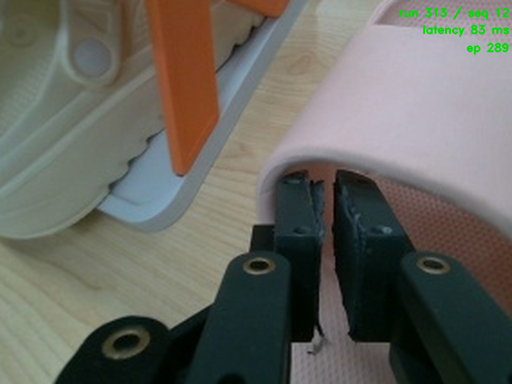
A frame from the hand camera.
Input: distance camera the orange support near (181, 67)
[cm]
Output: 17.4 centimetres
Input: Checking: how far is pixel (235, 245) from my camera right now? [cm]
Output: 18.3 centimetres
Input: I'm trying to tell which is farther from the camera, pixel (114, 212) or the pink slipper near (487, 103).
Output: pixel (114, 212)
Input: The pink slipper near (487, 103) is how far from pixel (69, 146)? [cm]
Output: 17.2 centimetres
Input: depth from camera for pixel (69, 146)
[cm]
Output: 18.7 centimetres
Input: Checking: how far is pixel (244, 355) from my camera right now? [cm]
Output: 5.2 centimetres
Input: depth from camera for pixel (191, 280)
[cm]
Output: 18.5 centimetres
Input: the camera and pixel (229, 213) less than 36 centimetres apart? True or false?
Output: true
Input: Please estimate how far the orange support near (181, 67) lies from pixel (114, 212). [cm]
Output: 8.2 centimetres
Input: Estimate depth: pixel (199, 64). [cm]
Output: 18.2 centimetres
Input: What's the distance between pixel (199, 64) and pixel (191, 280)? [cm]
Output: 10.0 centimetres
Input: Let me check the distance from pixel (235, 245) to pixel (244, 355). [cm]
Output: 13.1 centimetres
